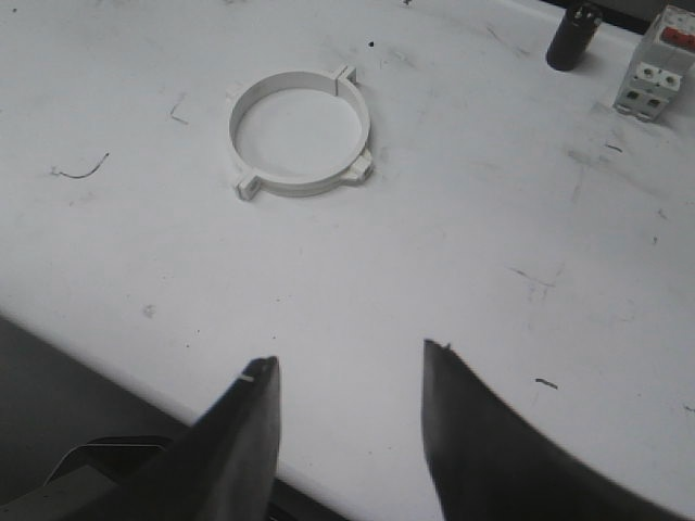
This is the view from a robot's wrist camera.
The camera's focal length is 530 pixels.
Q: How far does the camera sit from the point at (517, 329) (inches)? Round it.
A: 15 in
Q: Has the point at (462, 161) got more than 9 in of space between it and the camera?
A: yes
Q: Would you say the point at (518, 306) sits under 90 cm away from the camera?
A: yes
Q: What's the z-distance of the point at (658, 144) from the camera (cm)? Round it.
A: 46 cm
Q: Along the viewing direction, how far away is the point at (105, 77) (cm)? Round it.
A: 49 cm
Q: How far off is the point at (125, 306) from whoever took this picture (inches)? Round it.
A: 16 in
